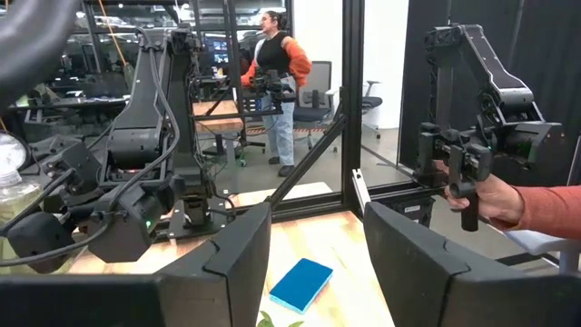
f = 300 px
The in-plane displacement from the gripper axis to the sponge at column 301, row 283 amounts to 0.1 in to the right and 11.2 in down.
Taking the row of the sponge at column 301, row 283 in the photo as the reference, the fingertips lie above it.
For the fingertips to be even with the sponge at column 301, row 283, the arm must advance 11.2 in.
